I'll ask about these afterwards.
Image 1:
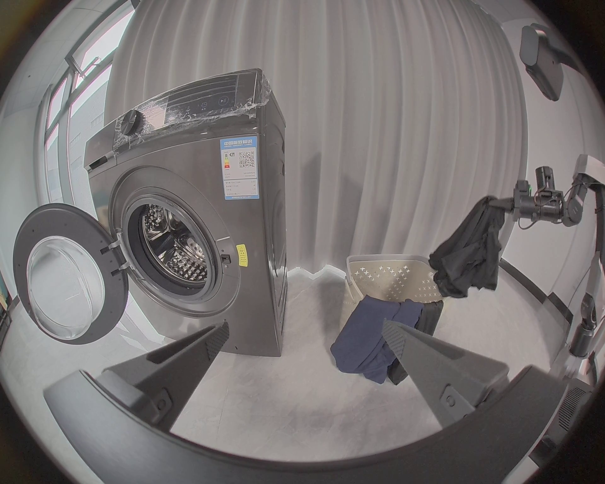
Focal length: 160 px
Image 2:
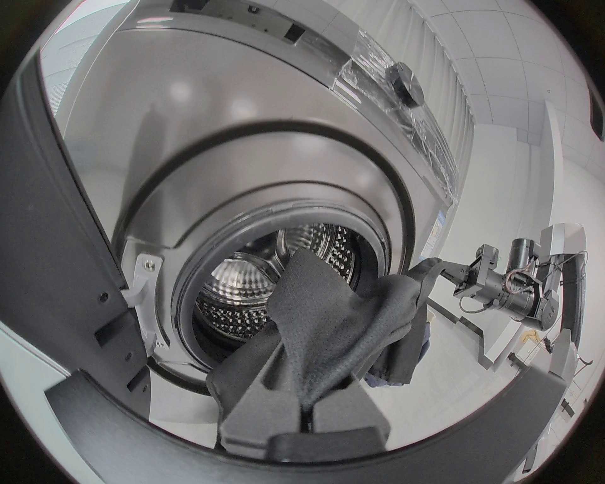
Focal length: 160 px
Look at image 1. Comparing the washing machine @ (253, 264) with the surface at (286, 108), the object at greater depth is the surface at (286, 108).
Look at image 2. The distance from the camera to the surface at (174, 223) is 11.1 centimeters.
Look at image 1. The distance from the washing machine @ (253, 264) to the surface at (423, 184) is 97.6 centimeters.
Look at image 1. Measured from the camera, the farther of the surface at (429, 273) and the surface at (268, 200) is the surface at (429, 273).
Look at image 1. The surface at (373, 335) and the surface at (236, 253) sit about 41.2 centimeters from each other.
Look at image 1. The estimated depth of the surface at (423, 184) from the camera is 76.7 centimeters.
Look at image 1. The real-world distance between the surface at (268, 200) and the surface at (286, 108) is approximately 63.1 centimeters.
